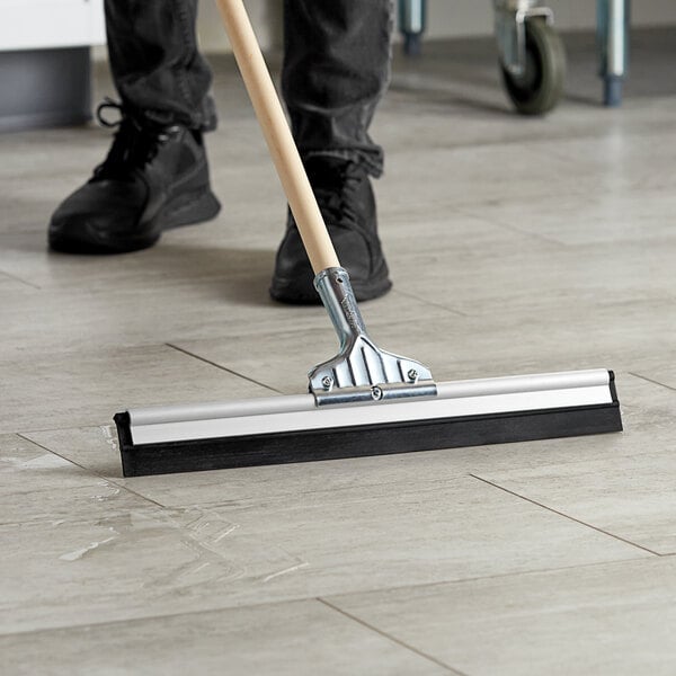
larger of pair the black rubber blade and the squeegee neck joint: black rubber blade
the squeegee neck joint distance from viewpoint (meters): 2.02
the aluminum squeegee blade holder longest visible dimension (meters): 0.42
